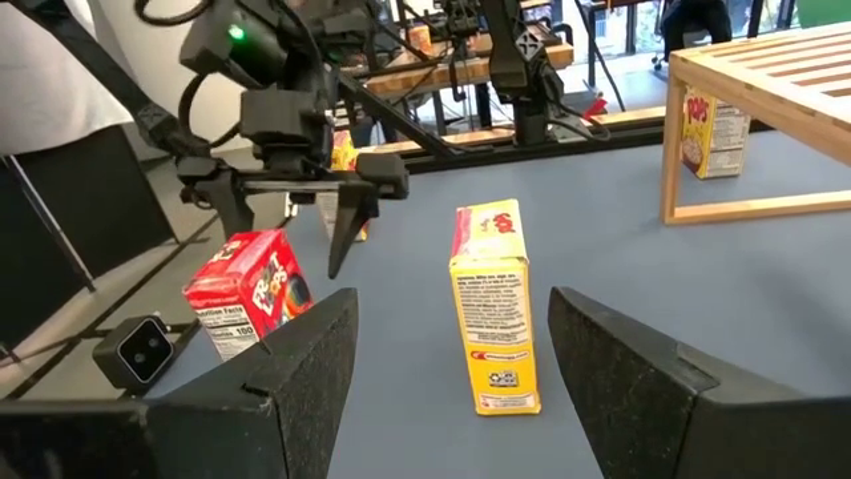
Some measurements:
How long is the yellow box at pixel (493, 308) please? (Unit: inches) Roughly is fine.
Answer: 5 inches
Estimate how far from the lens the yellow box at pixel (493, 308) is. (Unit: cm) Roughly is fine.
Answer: 24 centimetres
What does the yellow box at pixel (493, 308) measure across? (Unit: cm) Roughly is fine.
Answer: 4 centimetres
